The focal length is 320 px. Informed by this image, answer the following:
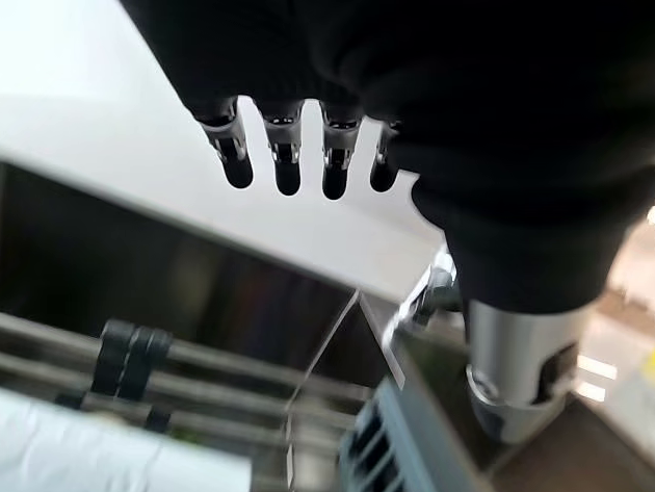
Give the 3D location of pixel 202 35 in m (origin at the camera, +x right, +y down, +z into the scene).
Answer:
(-0.024, -0.041, 0.067)

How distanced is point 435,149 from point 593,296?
4.1 centimetres

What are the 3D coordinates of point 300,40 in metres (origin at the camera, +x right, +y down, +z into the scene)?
(-0.005, -0.036, 0.060)

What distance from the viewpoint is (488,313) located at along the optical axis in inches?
2.64

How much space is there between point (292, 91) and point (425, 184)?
3.9 centimetres

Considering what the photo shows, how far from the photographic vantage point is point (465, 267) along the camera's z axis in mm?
64

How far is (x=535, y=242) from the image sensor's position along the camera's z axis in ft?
0.171

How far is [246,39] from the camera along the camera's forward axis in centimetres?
6.5

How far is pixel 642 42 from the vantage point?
0.122 ft

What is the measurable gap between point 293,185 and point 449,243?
15.9 cm

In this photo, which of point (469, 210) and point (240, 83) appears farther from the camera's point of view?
point (240, 83)

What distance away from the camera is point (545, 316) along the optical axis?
0.061 m

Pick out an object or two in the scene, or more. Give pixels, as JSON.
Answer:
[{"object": "rack bars", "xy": [205, 362]}]

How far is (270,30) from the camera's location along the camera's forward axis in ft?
0.202

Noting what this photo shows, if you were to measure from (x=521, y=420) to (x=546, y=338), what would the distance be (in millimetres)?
31

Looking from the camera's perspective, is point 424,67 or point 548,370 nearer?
point 424,67

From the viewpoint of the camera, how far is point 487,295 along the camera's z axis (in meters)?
0.064
